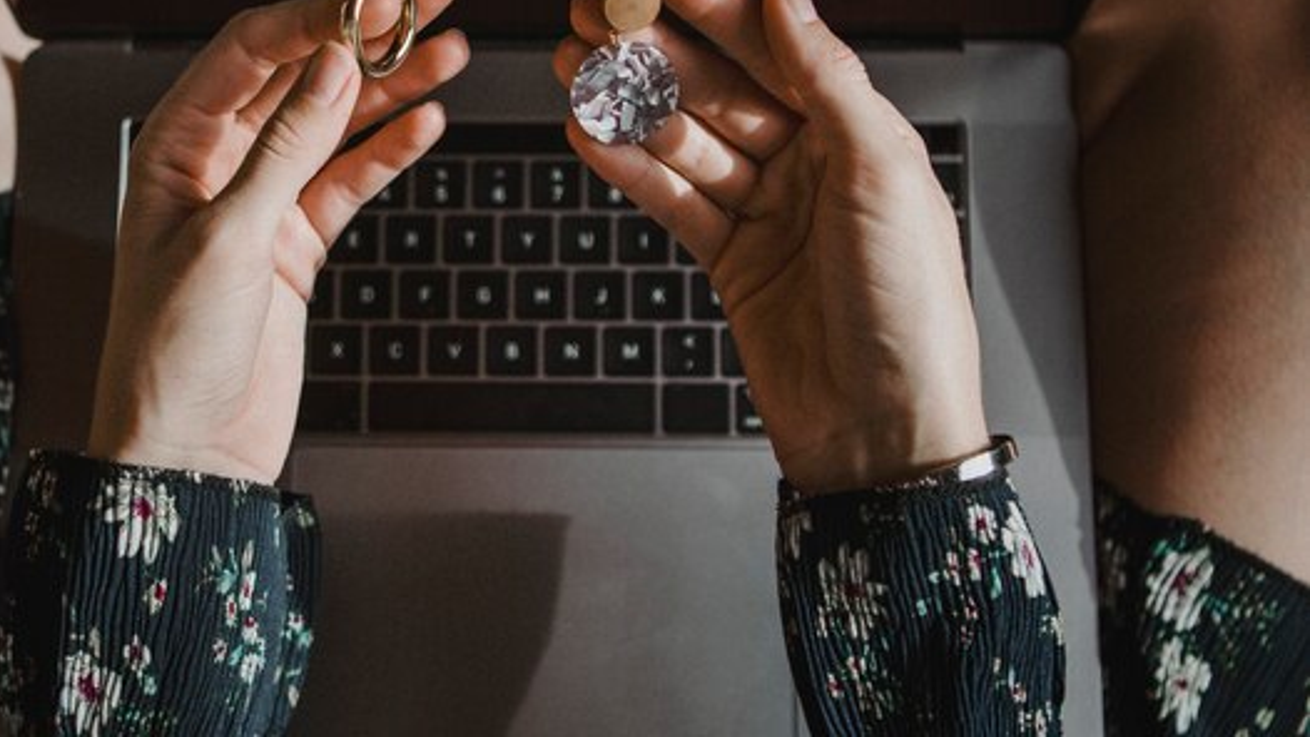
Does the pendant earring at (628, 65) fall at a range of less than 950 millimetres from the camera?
yes

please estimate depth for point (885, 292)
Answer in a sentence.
In camera coordinates, point (885, 292) has a depth of 548 millimetres.

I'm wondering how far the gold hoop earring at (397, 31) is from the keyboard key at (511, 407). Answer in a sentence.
The distance of the keyboard key at (511, 407) from the gold hoop earring at (397, 31) is about 120 millimetres.

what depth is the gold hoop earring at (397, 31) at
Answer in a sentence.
The gold hoop earring at (397, 31) lies at roughly 554 millimetres from the camera.

